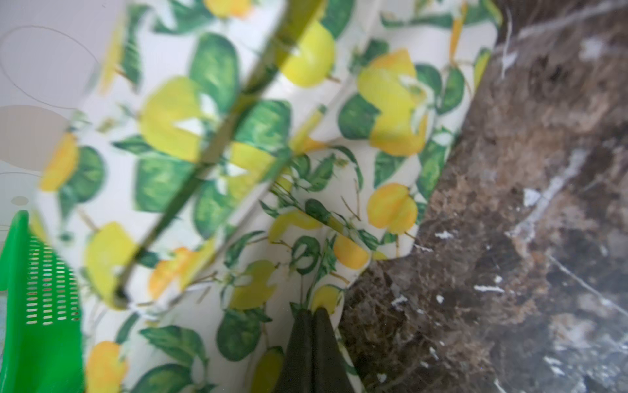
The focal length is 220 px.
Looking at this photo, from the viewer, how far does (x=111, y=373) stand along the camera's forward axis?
0.243 ft

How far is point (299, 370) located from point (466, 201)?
10.2 centimetres

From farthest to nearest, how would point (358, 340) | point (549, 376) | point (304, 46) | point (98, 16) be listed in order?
point (98, 16), point (358, 340), point (549, 376), point (304, 46)

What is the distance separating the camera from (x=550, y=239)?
9.1 cm

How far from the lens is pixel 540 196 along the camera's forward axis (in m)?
0.10

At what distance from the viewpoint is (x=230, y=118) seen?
6.4 centimetres

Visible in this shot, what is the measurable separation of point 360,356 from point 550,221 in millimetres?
110

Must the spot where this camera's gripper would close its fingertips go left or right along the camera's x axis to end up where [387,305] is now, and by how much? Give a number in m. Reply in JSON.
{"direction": "right", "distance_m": 0.043}

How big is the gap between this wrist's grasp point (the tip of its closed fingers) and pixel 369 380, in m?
0.06

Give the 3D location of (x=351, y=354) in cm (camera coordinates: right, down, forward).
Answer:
(2.3, 8.7, 13.0)

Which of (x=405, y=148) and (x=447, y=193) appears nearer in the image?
(x=405, y=148)

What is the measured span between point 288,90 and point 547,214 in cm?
11.6

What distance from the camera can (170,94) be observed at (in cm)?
6.4

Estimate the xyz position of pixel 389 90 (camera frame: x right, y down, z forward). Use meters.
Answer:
(0.029, -0.038, 0.084)

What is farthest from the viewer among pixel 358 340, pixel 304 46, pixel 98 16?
pixel 98 16

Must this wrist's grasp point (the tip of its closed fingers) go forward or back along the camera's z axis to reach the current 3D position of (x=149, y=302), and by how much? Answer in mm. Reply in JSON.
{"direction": "back", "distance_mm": 22}

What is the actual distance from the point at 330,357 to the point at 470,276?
79 millimetres

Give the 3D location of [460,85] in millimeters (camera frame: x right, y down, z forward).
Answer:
(65, -45, 96)

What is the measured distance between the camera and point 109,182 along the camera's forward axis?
7.0cm

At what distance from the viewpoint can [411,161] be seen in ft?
0.32

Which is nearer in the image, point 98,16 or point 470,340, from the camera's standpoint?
point 470,340

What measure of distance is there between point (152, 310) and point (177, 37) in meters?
0.08

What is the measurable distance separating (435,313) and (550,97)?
106 mm

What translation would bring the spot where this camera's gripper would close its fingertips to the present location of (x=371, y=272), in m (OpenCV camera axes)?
(0.036, -0.009, 0.035)

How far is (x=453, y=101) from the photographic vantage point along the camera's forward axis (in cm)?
9.7

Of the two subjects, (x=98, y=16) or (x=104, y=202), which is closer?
(x=104, y=202)

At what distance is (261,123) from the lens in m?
0.07
